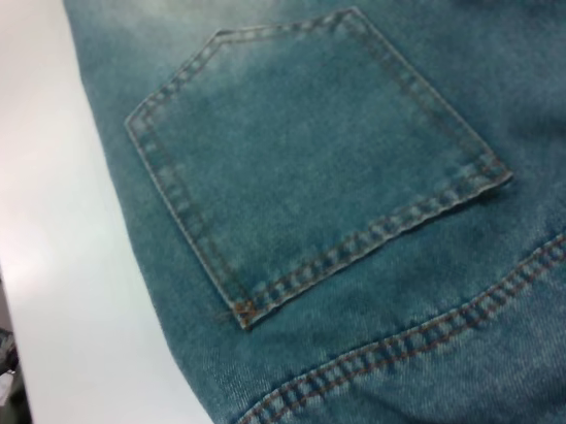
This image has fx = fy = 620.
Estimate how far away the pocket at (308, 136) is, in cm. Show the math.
Actual span ≈ 12.2 cm
Opposite edges: (172, 215), (418, 74)
Span in the image = √((418 - 172)² + (215 - 74)²) = 284 px
Distance from the camera = focal length × actual span / span in the image = 620 × 12.2 / 284 = 26.6 cm
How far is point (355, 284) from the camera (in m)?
0.243
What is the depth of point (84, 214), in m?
0.308
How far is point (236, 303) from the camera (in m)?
0.253
